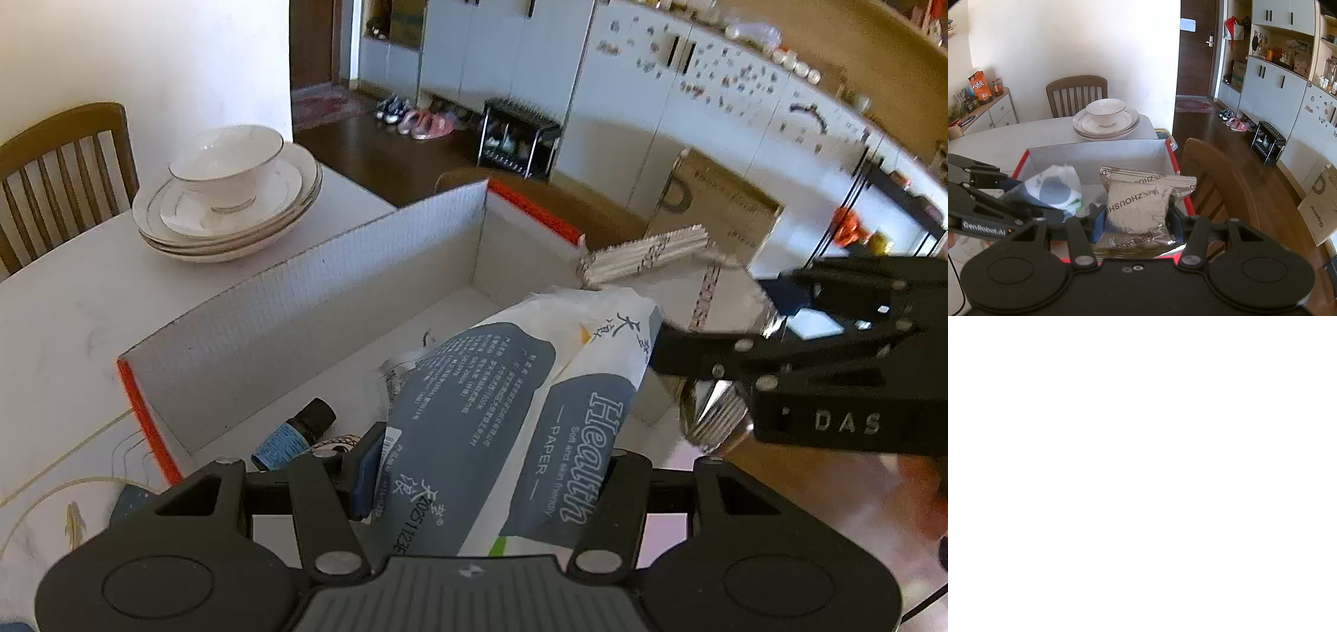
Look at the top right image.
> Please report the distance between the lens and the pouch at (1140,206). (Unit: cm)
Roughly 12.6 cm
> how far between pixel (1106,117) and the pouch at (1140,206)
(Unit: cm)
Roughly 38.8 cm
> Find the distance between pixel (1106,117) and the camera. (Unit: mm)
Roughly 469 mm
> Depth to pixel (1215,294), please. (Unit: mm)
Roughly 39 mm
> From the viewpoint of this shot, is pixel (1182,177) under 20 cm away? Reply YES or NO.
YES
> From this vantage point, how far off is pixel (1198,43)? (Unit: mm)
Roughly 2271 mm
